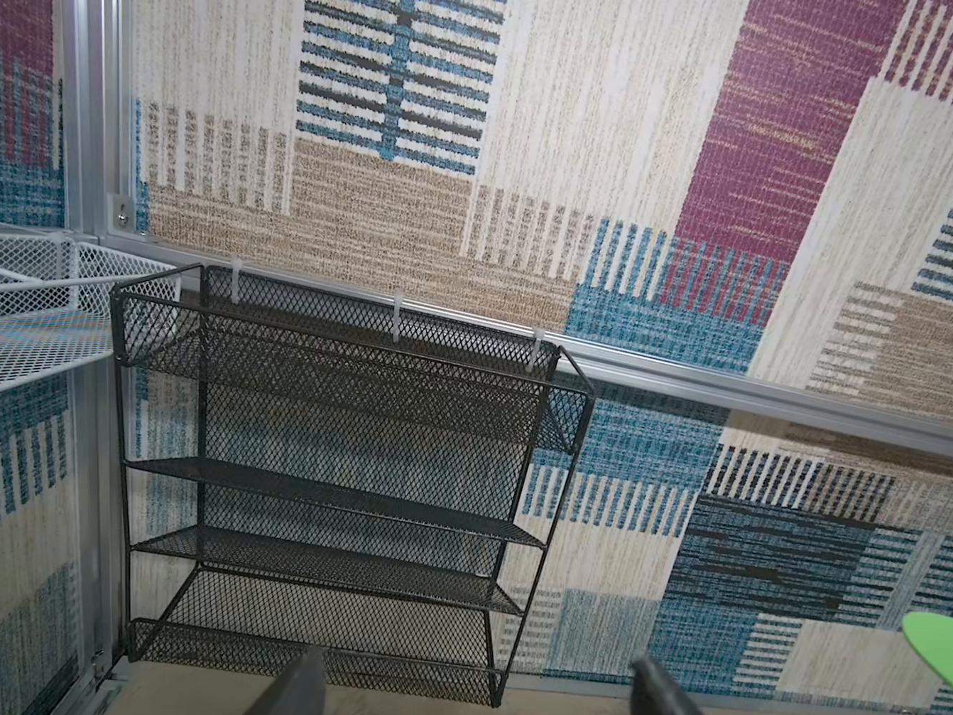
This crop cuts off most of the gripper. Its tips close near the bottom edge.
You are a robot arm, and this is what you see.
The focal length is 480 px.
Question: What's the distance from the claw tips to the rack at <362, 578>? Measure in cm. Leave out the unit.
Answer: 43.1

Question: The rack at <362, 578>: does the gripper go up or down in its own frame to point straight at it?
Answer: down

